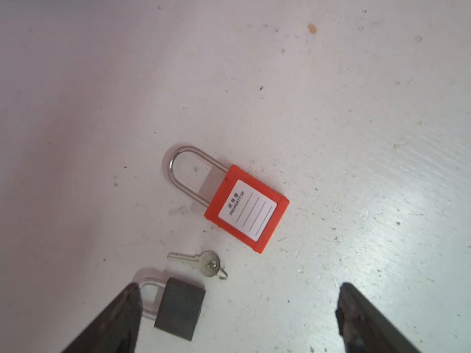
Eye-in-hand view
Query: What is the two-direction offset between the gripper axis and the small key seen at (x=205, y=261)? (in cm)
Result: The gripper should go 2.3 cm left and 6.0 cm down.
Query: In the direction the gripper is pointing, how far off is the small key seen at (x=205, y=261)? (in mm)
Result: I'd say 73 mm.
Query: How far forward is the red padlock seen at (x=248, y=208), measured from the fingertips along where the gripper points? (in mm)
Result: That'd be 74 mm.
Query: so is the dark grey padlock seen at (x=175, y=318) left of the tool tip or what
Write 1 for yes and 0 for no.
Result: 1
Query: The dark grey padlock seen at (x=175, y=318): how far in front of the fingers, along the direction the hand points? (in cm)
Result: 4.8 cm.
